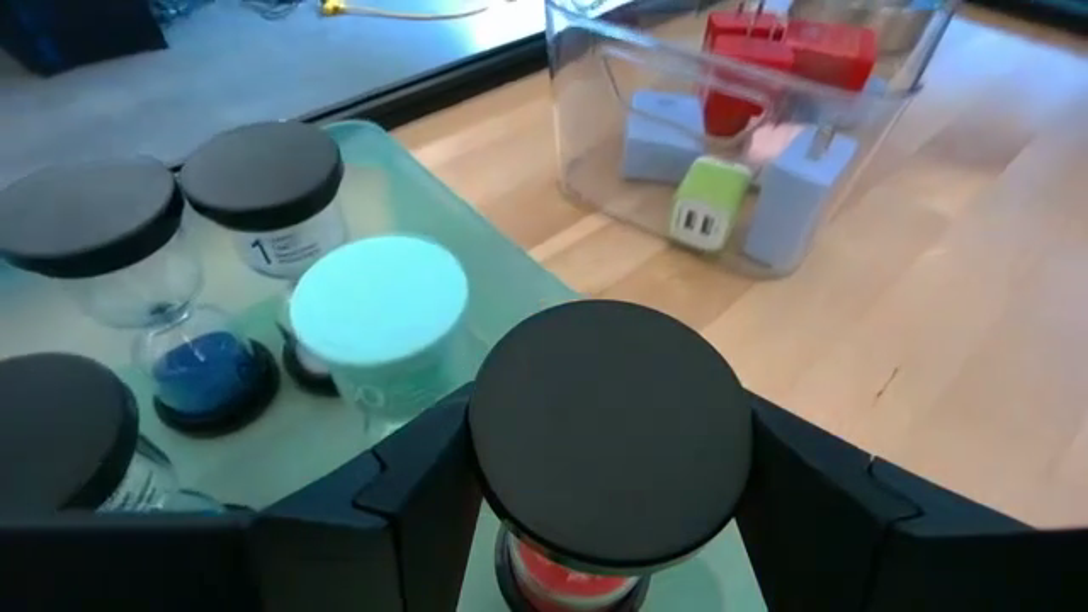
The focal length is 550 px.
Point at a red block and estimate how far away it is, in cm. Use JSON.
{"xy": [833, 48], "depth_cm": 33.7}
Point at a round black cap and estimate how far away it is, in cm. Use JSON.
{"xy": [609, 408], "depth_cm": 8.9}
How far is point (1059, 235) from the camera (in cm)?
31.8
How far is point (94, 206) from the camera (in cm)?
15.1
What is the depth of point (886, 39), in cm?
45.6
